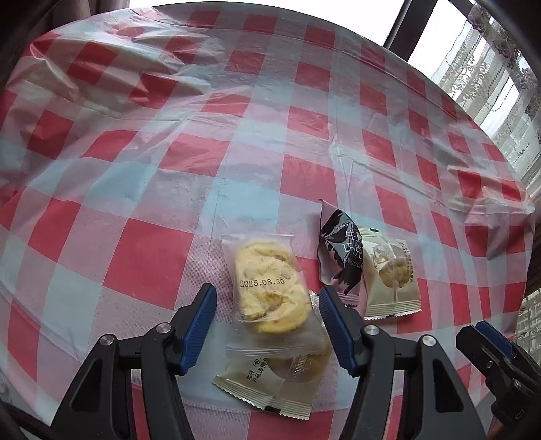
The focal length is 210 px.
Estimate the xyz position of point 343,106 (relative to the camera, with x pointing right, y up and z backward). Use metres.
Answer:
(0.119, 0.198, -0.265)

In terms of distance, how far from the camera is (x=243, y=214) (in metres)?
0.159

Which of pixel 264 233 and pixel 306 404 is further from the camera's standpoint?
pixel 264 233

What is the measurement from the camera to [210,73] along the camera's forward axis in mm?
244

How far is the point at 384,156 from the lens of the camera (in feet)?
0.827

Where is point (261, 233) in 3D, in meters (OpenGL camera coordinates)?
(-0.004, 0.000, -0.154)

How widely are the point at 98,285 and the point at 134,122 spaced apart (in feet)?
0.640

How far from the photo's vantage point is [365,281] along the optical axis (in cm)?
15.2

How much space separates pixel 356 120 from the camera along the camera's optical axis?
0.865 ft

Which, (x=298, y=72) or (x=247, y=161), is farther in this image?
(x=298, y=72)

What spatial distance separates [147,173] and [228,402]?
186mm

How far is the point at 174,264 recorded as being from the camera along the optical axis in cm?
12.8

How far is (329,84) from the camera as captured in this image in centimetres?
26.5

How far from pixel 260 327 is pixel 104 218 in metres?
0.142

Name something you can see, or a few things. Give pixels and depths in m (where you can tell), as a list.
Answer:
- black chocolate packet [339, 250]: 0.137 m
- cream cookie packet [392, 274]: 0.141 m
- checked tablecloth [169, 152]: 0.175 m
- clear-wrapped yellow cookie [267, 287]

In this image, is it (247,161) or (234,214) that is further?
(247,161)

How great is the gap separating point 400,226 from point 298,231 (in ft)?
0.422

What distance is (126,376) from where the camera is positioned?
0.181 ft
